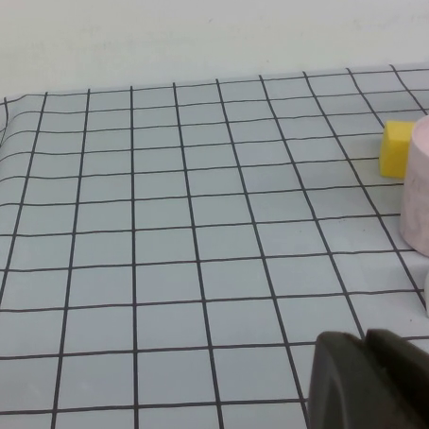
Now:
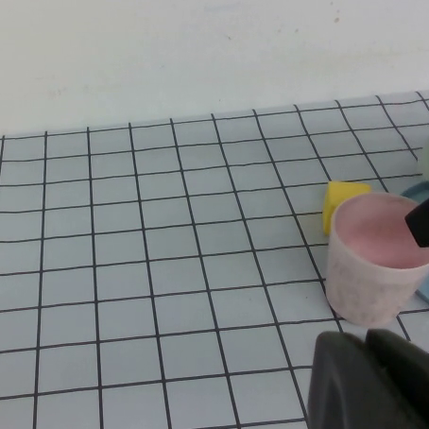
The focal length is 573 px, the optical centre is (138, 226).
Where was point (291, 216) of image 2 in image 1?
[345, 161]
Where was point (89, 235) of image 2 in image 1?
[128, 174]
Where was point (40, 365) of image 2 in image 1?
[72, 282]
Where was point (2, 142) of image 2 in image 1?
[44, 97]
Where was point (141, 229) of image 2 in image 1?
[183, 171]
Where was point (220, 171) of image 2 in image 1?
[268, 122]
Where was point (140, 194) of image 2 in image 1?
[183, 141]
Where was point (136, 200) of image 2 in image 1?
[178, 146]
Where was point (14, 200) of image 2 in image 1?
[53, 145]
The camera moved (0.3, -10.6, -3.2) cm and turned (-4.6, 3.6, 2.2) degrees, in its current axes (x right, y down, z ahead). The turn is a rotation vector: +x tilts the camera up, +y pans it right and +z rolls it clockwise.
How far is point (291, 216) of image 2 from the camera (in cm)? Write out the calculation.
Same point in image 1: (345, 161)
Lens distortion: small
Corrected for the turn = (345, 161) rotated by (4.6, -3.6, -2.2) degrees = (304, 108)
Shift in y = 108 - 216 = -108 px
Pixels from centre = 108 - 226 = -118 px
Depth = (focal length * move down - pixels from centre * move ahead) / shift = (573 * (-10.6) - (-118) * (-3.2)) / (-108) = (-6073.8 - 377.6) / (-108) = -6451.4 / (-108) = 59.7 cm
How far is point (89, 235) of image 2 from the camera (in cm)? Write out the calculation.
Same point in image 1: (128, 174)
Lens distortion: small
Corrected for the turn = (128, 174) rotated by (4.6, -3.6, -2.2) degrees = (89, 128)
Shift in y = 128 - 235 = -107 px
Pixels from centre = 128 - 226 = -98 px
Depth = (focal length * move down - pixels from centre * move ahead) / shift = (573 * (-10.6) - (-98) * (-3.2)) / (-107) = (-6073.8 - 313.6) / (-107) = -6387.4 / (-107) = 59.7 cm
